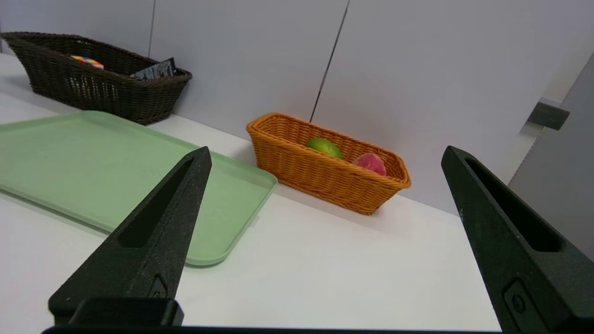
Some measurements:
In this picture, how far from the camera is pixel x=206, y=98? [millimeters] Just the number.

693

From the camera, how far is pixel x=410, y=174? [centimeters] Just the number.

65.7

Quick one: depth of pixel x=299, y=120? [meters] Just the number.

0.653

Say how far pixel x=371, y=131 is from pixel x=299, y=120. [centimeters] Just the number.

15.7

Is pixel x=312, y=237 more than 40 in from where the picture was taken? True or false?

false

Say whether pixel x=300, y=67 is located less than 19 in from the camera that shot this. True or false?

false

